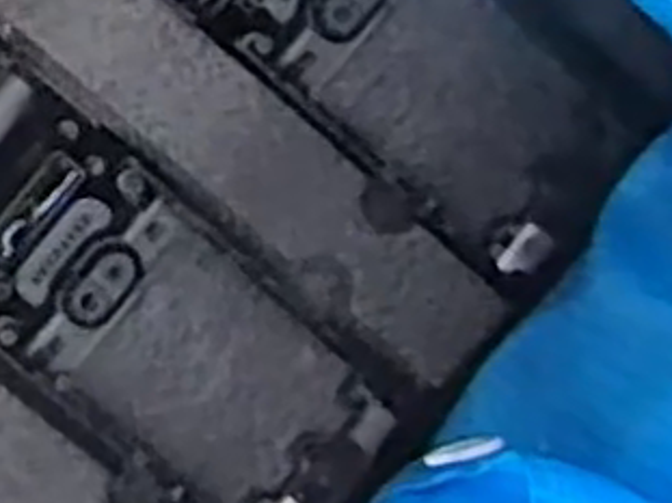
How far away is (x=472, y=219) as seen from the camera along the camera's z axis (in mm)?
485

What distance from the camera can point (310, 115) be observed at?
17.68 inches

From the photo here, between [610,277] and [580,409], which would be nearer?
[580,409]

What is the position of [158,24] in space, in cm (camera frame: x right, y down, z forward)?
(-5.1, -6.5, 42.7)

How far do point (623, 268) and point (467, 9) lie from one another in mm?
114

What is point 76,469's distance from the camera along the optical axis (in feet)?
1.439

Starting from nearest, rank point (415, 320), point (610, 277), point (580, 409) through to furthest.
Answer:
1. point (580, 409)
2. point (610, 277)
3. point (415, 320)

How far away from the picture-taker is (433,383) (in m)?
0.467

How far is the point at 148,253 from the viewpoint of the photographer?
45.7 centimetres

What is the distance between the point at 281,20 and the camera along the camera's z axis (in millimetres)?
461

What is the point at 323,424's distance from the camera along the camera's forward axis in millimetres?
478

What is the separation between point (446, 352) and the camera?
0.458 meters

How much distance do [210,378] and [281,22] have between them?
112mm

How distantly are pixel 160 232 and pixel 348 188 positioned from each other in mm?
59

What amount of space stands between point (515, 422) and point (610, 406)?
0.039 metres

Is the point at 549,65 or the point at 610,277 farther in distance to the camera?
the point at 549,65

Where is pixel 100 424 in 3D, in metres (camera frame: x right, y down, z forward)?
(-0.072, 0.053, 0.456)

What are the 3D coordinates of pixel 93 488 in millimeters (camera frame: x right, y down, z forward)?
(-71, 70, 440)

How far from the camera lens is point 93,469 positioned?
0.441m

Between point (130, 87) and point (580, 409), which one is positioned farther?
point (130, 87)

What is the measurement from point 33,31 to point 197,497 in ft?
0.506

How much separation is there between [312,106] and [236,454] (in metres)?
0.112

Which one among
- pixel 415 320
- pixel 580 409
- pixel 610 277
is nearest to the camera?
pixel 580 409
